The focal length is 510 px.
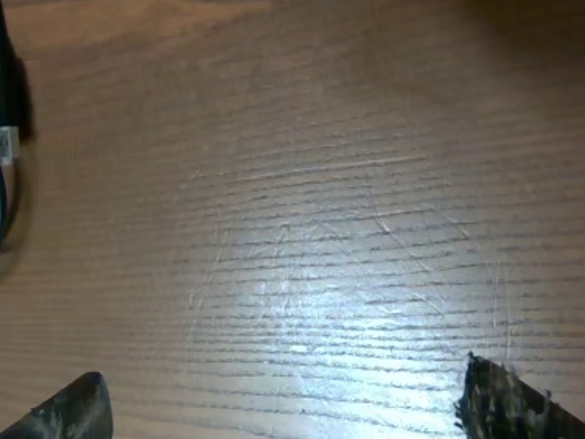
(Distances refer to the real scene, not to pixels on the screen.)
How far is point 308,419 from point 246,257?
7.5 cm

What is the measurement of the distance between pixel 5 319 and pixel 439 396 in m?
0.21

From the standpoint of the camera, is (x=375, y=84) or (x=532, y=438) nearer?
(x=532, y=438)

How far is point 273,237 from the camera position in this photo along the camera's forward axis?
195 mm

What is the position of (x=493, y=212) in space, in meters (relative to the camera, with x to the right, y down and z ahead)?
(0.067, -0.002, 0.171)

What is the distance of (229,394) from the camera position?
220 mm

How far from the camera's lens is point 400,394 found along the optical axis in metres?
0.20

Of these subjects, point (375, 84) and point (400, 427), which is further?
point (400, 427)

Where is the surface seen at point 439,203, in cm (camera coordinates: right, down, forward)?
(5.0, -0.5, 17.5)

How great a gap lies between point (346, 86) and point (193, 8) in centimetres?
6.1

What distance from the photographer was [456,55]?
16.2 centimetres

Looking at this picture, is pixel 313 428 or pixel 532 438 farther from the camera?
pixel 313 428

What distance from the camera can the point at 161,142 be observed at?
0.20m

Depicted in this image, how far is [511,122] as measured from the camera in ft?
0.54

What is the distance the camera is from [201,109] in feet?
0.62

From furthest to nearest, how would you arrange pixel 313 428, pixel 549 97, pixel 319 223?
pixel 313 428
pixel 319 223
pixel 549 97

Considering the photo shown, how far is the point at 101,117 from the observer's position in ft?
0.66

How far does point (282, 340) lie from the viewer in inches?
8.08

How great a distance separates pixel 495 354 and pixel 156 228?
139 millimetres

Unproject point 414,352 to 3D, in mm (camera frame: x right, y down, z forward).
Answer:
(46, 51, 192)

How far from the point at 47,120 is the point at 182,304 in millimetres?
95

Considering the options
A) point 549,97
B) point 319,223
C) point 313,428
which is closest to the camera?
point 549,97

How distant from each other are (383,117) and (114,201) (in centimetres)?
11.4
